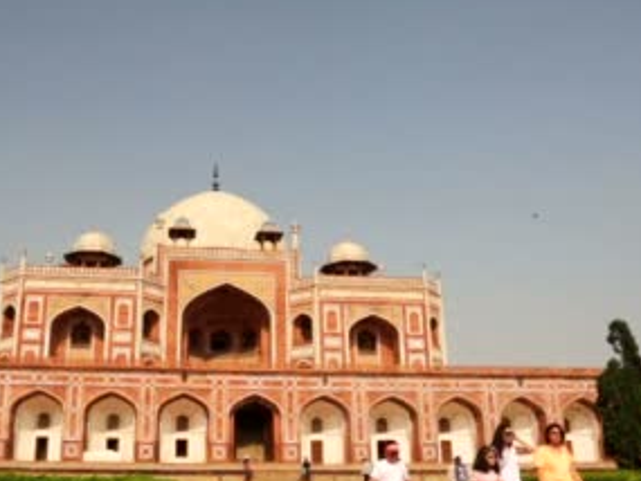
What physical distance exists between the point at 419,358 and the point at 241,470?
14.1 metres

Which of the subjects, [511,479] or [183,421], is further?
[183,421]

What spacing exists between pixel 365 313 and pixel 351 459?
9.44 m

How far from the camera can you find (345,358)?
115 ft

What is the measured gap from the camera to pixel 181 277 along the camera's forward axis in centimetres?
3547

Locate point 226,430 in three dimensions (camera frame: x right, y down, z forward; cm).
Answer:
(-397, 798, 2813)

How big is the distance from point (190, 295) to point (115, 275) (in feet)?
12.9

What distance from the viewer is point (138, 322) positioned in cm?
3339

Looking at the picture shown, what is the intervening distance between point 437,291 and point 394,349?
4071 millimetres

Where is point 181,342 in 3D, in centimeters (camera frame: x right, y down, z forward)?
(-727, 537, 3502)

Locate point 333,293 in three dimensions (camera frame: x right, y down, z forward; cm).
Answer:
(62, 287, 3654)

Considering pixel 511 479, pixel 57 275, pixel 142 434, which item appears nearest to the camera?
pixel 511 479

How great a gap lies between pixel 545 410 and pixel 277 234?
55.6 feet

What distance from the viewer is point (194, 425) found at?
29.3 m

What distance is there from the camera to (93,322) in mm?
34245

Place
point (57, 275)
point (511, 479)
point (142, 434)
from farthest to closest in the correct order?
point (57, 275) → point (142, 434) → point (511, 479)

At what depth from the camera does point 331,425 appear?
30402 millimetres

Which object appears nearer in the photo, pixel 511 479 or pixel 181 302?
pixel 511 479

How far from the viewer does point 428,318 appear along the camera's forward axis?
3712 cm

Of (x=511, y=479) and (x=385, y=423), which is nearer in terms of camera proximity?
(x=511, y=479)

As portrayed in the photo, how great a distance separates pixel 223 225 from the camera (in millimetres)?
41990

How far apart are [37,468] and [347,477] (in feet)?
37.2

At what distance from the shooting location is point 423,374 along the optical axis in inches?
1213
